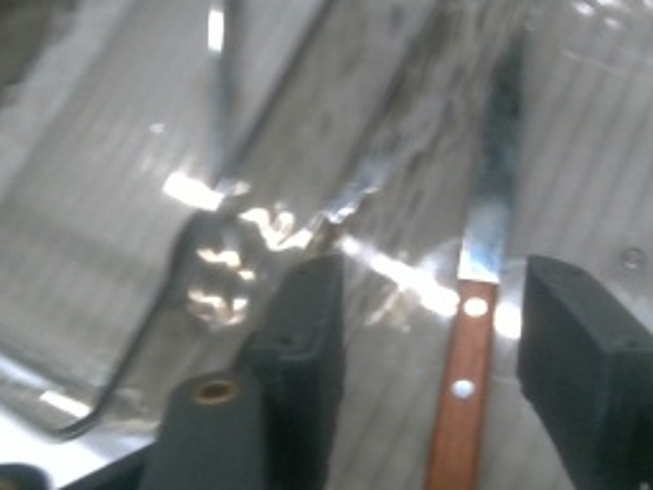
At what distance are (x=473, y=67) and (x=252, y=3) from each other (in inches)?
5.08

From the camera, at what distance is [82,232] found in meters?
0.25

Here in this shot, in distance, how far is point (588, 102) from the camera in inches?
8.07

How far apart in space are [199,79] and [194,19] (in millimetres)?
36

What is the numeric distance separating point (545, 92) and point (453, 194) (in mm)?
57

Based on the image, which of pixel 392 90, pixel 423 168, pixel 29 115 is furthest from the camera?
pixel 29 115

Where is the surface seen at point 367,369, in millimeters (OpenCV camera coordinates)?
(15, 43, 191)

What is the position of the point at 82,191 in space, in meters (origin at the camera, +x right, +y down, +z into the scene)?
(-0.106, -0.023, 0.254)

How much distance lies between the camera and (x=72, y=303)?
235mm

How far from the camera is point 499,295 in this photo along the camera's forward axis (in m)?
0.18

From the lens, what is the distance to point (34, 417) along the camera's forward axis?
0.22 m

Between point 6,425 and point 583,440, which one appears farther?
point 6,425

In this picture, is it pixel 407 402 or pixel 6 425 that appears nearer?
pixel 407 402

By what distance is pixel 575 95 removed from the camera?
207 mm

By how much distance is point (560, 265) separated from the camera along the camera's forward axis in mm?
91

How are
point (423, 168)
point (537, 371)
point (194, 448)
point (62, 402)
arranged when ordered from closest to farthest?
point (194, 448) < point (537, 371) < point (423, 168) < point (62, 402)

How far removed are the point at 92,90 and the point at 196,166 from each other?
2.89 inches

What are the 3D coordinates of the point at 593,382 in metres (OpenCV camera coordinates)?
(0.036, 0.018, 0.070)

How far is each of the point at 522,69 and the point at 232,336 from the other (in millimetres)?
151

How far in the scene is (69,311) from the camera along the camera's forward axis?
23.4 centimetres

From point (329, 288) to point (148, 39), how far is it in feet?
0.75

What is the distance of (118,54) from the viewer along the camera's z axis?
0.908 ft

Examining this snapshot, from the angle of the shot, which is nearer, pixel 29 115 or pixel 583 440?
pixel 583 440
